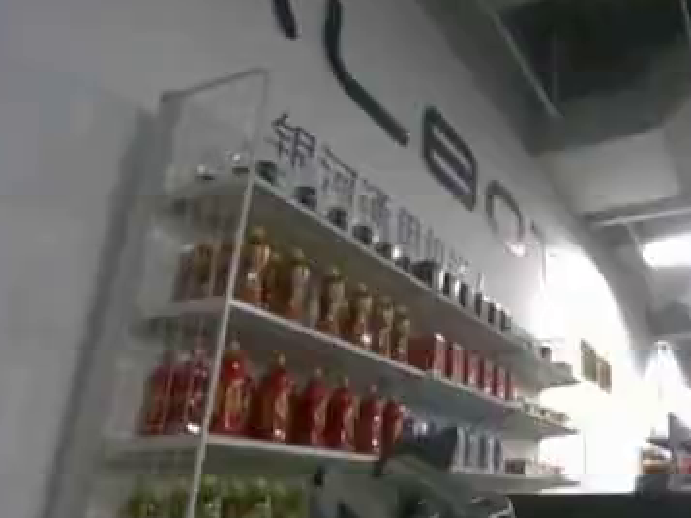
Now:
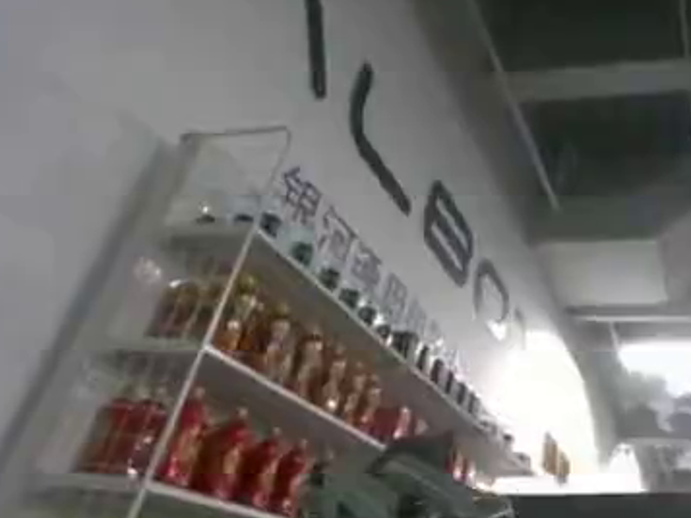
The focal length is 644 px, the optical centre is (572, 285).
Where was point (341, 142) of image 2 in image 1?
[324, 80]
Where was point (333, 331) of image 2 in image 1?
[353, 269]
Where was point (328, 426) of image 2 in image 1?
[366, 361]
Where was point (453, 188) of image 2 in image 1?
[447, 111]
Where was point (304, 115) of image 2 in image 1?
[279, 56]
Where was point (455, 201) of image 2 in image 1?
[451, 125]
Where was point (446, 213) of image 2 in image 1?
[444, 138]
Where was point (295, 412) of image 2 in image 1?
[332, 352]
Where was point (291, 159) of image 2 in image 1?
[275, 104]
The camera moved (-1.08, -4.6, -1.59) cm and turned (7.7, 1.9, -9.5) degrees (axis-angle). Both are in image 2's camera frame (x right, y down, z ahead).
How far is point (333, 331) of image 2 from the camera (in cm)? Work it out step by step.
Match in image 1: (353, 269)
Lens distortion: small
With the camera's turn undone = (353, 269) rotated by (-7.7, -1.9, 9.5) degrees = (327, 317)
Disparity in y = 317 - 331 = -14 px
Pixels from centre = 317 - 285 = 32 px
Depth = (focal length × move down - pixels from centre × move ahead) / disparity = (644 × (-4.6) - 32 × (-1.59)) / (-14) = (-2962.4 - (-50.88)) / (-14) = -2911.52 / (-14) = 208.0 cm
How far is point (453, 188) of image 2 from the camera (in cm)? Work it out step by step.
Match in image 1: (447, 111)
Lens distortion: small
With the camera's turn undone = (447, 111) rotated by (-7.7, -1.9, 9.5) degrees = (451, 181)
Disparity in y = 181 - 188 = -7 px, too small to triangulate
Estimated depth ≈ 373.1 cm
